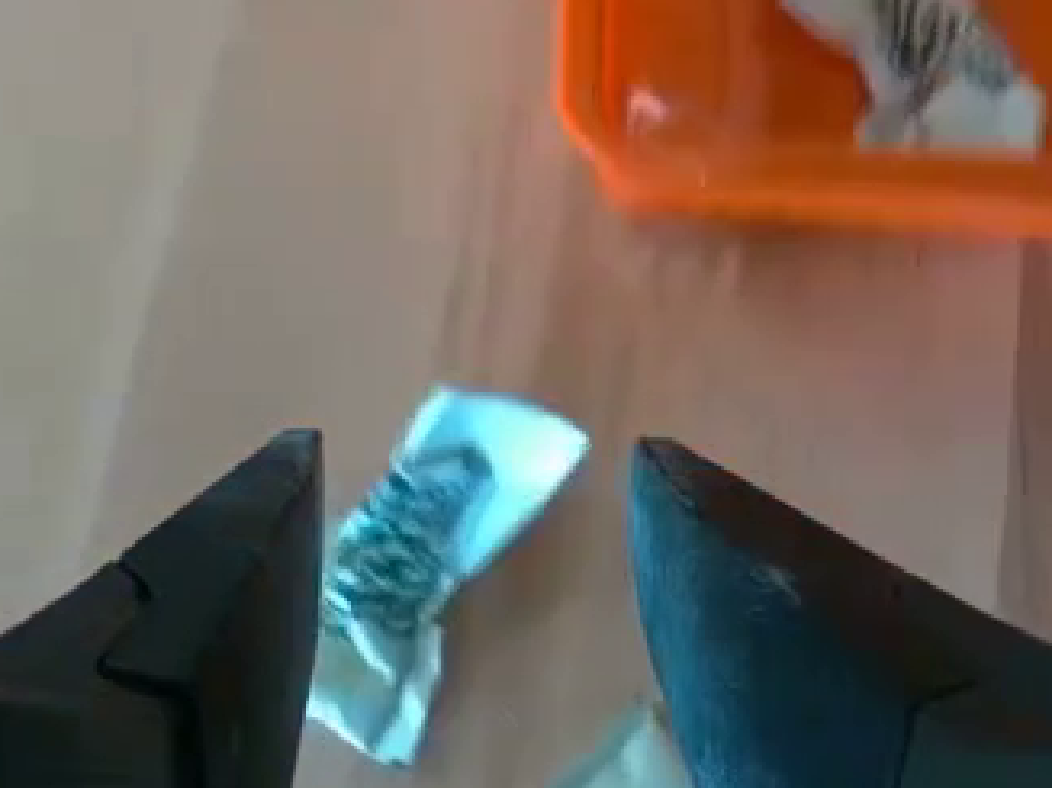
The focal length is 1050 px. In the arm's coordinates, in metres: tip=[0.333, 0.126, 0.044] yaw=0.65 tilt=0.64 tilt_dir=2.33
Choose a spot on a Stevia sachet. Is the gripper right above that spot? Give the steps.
Stevia sachet: pixel (423, 558)
Going straight down, the gripper lands at: (492, 525)
Error right in the image ≈ -0.009 m
Error up in the image ≈ -0.004 m
Image right, in the arm's axes = (cos(yaw), sin(yaw)) = (cos(0.65), sin(0.65)) = (0.796, 0.605)
Image up, in the arm's axes = (-sin(yaw), cos(yaw)) = (-0.605, 0.796)
Move = error right × image right + error up × image up = -0.009 × (0.796, 0.605) + (-0.004) × (-0.605, 0.796) = (-0.005, -0.009) m
New position = tip + move = (0.333, 0.126) + (-0.005, -0.009) = (0.328, 0.117) m
Distance to move = √((-0.005)² + (-0.009)²) = 0.010 m
Lined up (within 0.02 m)? 0.010 < 0.02, so yes
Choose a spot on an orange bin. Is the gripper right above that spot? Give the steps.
Orange bin: pixel (969, 178)
Going straight down, the gripper lands at: (492, 525)
Error right in the image ≈ 0.057 m
Error up in the image ≈ 0.037 m
Image right, in the arm's axes = (cos(yaw), sin(yaw)) = (cos(0.65), sin(0.65)) = (0.796, 0.605)
Image up, in the arm's axes = (-sin(yaw), cos(yaw)) = (-0.605, 0.796)
Move = error right × image right + error up × image up = 0.057 × (0.796, 0.605) + 0.037 × (-0.605, 0.796) = (0.023, 0.064) m
New position = tip + move = (0.333, 0.126) + (0.023, 0.064) = (0.356, 0.190) m
Distance to move = √(0.023² + 0.064²) = 0.068 m
Lined up (within 0.02 m)? 0.068 ≥ 0.02, so no
